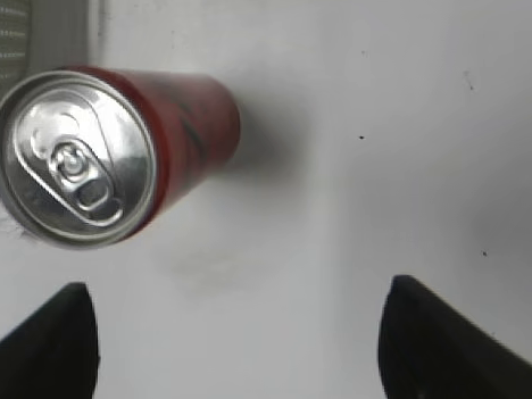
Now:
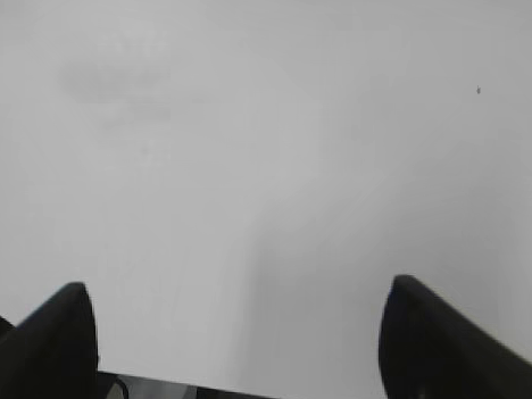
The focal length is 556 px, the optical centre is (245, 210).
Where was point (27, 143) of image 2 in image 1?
[142, 315]
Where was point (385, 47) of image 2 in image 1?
[404, 235]
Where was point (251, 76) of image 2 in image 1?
[301, 261]
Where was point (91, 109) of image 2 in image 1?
[185, 290]
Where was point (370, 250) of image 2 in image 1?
hidden
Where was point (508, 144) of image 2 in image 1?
[513, 304]
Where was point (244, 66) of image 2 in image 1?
[295, 254]
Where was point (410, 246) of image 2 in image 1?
hidden
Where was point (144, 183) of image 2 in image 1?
[228, 340]
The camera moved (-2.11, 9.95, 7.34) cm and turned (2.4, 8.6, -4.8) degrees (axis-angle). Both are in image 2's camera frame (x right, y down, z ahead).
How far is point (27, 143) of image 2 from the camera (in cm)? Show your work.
Match in image 1: (142, 315)
Lens distortion: small
Without the rotation = (142, 315) rotated by (-2.4, -8.6, 4.8) degrees = (41, 331)
Parallax in y = 331 - 143 = 188 px
Pixels from centre = 331 - 210 = 121 px
Depth = (focal length * move down - pixels from centre * move ahead) / parallax = (556 * 9.95 - 121 * 7.34) / 188 = (5532.2 - 888.14) / 188 = 4644.06 / 188 = 24.7 cm
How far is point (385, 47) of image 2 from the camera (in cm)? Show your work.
Match in image 1: (404, 235)
Lens distortion: small
Without the rotation = (404, 235) rotated by (-2.4, -8.6, 4.8) degrees = (314, 267)
Parallax in y = 267 - 47 = 220 px
Pixels from centre = 267 - 210 = 57 px
Depth = (focal length * move down - pixels from centre * move ahead) / parallax = (556 * 9.95 - 57 * 7.34) / 220 = (5532.2 - 418.38) / 220 = 5113.82 / 220 = 23.2 cm
